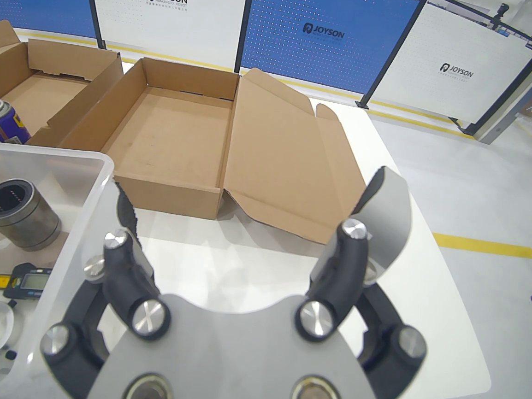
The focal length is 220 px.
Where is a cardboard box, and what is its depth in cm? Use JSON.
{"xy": [185, 134], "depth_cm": 41.6}
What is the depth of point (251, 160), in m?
0.32
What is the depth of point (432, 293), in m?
0.29
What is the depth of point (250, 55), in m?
2.27
